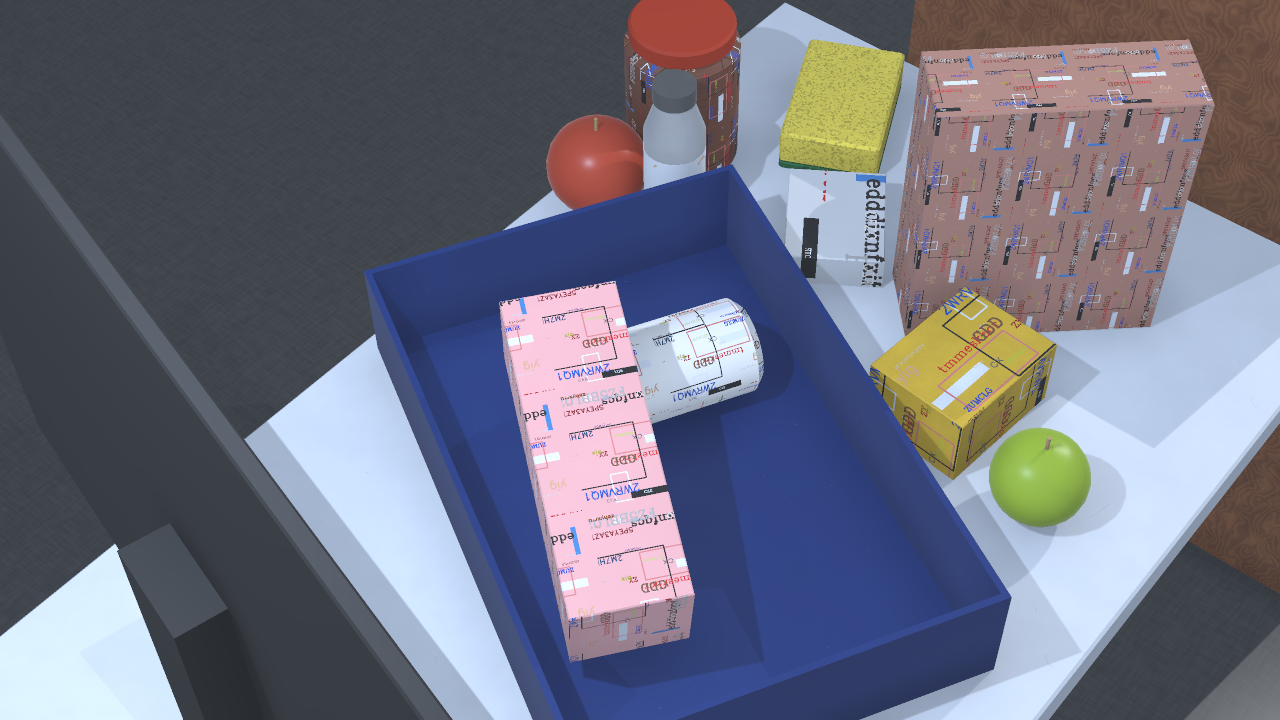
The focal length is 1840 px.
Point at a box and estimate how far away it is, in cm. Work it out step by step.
Pixel: (963, 379)
Opposite edges: (919, 324), (1011, 426)
Apparent size = sqrt((1011 - 919)^2 + (426 - 324)^2) = 137 px
True size: about 8.8 cm
Depth = focal length * true size / apparent size = 1840 * 8.8 / 137 = 118.2 cm
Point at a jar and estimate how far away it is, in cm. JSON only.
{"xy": [694, 51], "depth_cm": 125.1}
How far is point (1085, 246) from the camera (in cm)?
118.1
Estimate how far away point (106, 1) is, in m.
2.529
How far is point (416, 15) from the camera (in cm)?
250.0
